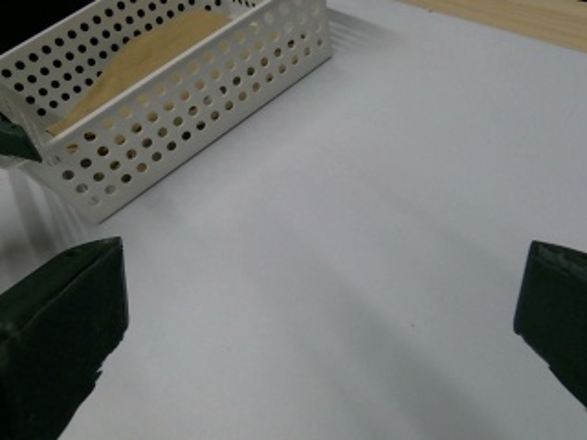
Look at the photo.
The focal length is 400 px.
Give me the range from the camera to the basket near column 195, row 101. 12.4 inches
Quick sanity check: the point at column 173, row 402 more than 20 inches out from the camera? no
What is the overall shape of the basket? The basket is long and roughly rectangular, with an open top.
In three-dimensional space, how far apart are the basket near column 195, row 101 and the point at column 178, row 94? 0.6 inches
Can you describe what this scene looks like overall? A white basket with something tan inside sits on a pale surface at the upper left. Two dark green gripper fingers reach in from the left and right edges, and the surface between them is mostly empty. A strip of light wood shows at the upper right.
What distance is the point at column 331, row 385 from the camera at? 8.2 inches
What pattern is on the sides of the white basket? Rows of round holes
